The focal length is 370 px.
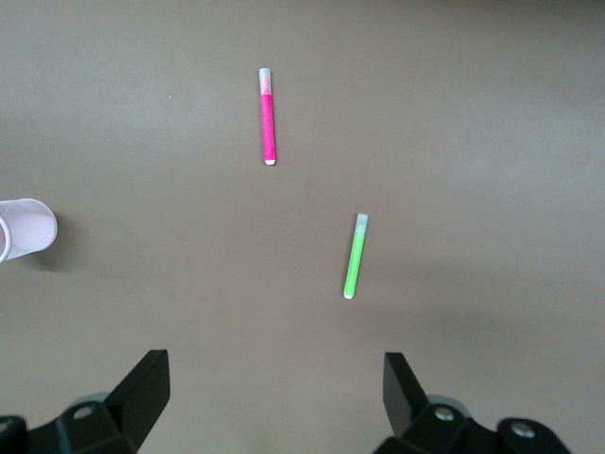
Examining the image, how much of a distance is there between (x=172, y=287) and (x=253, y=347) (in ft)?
0.532

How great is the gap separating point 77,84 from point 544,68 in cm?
67.2

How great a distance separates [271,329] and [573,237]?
0.490 metres

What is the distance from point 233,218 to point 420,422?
0.480 meters

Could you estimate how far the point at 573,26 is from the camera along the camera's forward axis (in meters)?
0.508

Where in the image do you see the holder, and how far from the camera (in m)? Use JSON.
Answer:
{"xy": [24, 230], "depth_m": 0.479}

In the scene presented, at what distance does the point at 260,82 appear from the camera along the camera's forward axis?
0.516 m

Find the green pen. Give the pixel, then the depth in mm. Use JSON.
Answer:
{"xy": [354, 256], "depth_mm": 558}

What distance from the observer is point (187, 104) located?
529 millimetres

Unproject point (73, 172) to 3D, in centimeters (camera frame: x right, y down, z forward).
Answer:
(-34.9, -8.4, 54.6)

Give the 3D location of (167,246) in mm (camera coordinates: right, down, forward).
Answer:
(-212, 28, 564)

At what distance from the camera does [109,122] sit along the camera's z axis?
0.534 m

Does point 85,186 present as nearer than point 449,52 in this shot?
No

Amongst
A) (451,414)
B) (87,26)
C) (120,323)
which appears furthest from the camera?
(120,323)

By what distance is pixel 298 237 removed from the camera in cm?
56.1

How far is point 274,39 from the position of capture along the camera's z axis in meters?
0.513

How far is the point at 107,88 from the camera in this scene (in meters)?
0.526

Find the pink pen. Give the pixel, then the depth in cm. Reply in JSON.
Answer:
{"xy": [267, 115], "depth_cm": 52.3}

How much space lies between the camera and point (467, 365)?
59.5 cm

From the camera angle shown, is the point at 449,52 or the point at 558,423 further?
the point at 558,423
